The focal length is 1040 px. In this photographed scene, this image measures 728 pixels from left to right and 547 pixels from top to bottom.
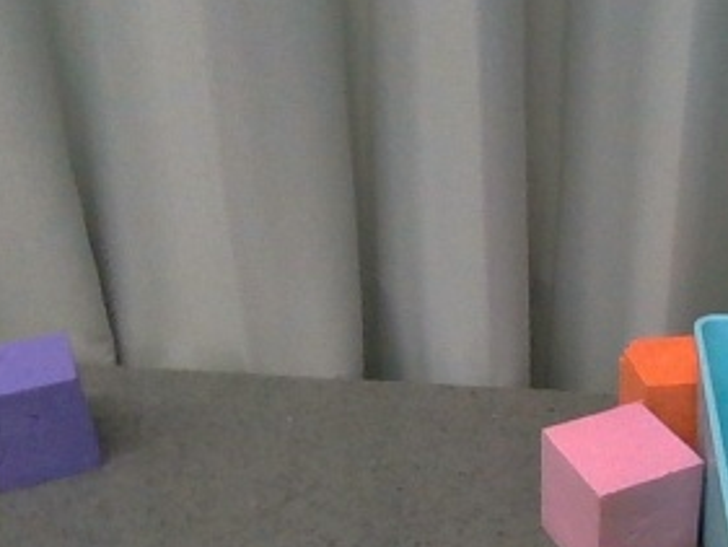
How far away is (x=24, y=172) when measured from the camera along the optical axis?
667mm

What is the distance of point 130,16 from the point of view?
629 mm

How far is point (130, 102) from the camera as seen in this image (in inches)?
25.91

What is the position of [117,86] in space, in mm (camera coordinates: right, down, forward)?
(-144, -110, 658)

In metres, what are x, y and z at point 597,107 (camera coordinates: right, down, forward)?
(0.143, -0.101, 0.629)

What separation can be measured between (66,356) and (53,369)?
0.014 meters

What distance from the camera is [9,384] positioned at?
1.962 feet

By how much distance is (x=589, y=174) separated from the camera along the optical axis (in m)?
0.648

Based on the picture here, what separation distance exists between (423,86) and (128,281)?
0.247m

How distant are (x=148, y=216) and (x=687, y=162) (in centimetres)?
34.0

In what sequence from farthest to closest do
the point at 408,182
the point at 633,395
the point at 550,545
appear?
1. the point at 408,182
2. the point at 633,395
3. the point at 550,545

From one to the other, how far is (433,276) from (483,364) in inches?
2.64

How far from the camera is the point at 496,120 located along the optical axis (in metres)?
0.597

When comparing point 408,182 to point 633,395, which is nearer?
point 633,395

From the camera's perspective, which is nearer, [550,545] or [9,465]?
[550,545]

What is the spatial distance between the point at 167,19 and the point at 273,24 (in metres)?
0.061

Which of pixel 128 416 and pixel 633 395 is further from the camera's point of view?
pixel 128 416

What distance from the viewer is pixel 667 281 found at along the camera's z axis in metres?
0.633

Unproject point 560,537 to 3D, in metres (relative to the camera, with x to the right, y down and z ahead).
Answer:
(0.102, 0.137, 0.517)

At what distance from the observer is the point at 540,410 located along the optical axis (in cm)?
64.8

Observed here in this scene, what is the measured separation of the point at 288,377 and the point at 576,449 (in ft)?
0.861

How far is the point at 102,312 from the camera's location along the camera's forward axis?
0.728 metres

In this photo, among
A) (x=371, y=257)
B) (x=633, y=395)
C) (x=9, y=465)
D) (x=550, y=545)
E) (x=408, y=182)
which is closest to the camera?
(x=550, y=545)
